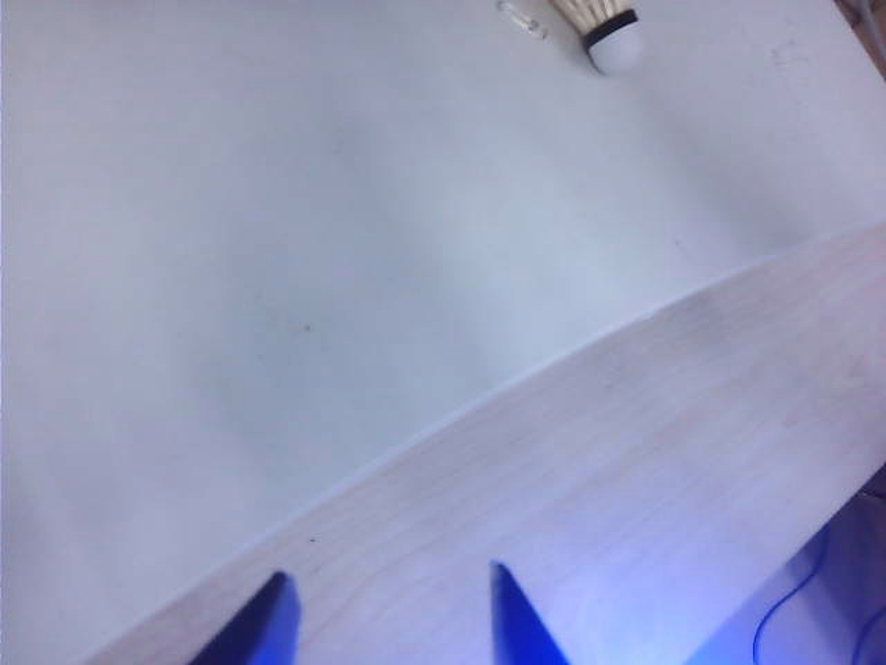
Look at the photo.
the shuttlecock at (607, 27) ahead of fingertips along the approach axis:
28.1 centimeters
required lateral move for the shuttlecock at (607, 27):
right
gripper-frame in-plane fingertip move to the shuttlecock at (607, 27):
8.1 centimeters right; 6.1 centimeters up
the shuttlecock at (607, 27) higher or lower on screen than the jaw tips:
higher
